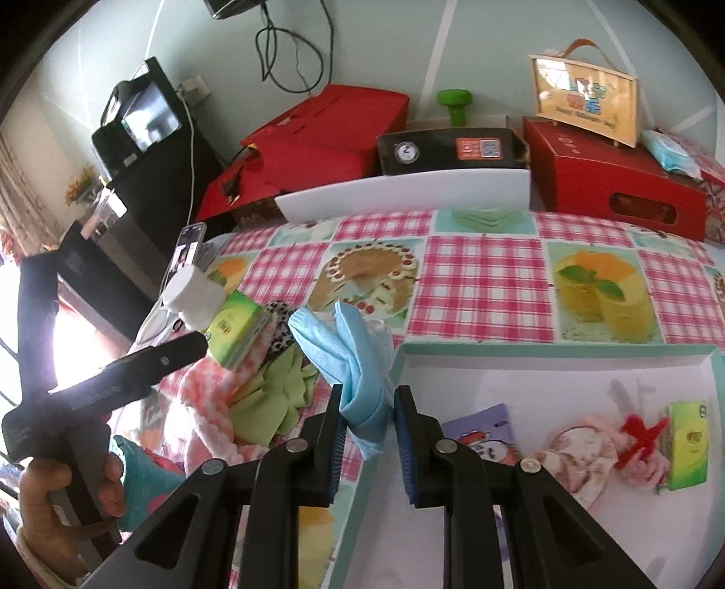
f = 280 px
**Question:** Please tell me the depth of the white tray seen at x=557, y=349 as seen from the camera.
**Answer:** 5.9 inches

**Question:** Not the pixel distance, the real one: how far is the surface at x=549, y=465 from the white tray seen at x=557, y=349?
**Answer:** 3.0 inches

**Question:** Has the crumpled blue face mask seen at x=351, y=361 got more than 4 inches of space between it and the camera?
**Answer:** yes

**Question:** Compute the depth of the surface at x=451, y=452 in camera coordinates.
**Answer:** 2.9 inches

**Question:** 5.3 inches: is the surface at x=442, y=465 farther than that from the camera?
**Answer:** no

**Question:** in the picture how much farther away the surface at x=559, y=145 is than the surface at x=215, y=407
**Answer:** 3.2 inches

